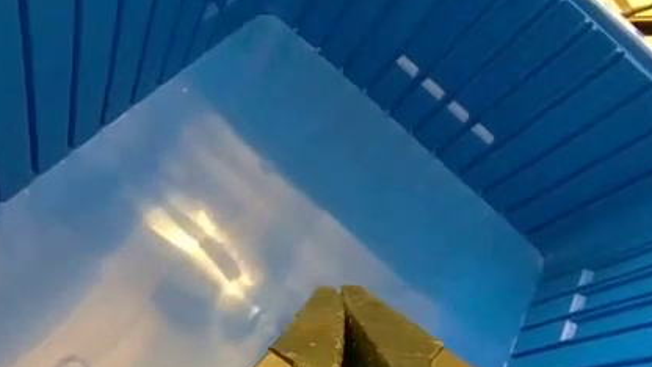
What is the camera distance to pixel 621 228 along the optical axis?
1.360ft

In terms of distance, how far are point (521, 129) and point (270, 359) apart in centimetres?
40.5

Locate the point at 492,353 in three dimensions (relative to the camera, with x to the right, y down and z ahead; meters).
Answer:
(0.135, 0.138, 0.411)

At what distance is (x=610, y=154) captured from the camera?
40.5cm

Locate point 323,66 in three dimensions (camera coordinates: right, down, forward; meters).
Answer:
(-0.003, -0.109, 0.487)

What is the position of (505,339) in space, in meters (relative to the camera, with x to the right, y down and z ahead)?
(0.151, 0.132, 0.430)

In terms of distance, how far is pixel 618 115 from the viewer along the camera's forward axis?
38.7cm

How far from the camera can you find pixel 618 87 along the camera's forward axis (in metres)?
0.378

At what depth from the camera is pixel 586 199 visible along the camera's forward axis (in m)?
0.432

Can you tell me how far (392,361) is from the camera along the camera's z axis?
2.71 inches

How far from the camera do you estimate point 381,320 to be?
8.4 centimetres

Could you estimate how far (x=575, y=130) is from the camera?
40.9 cm

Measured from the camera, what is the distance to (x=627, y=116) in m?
0.385
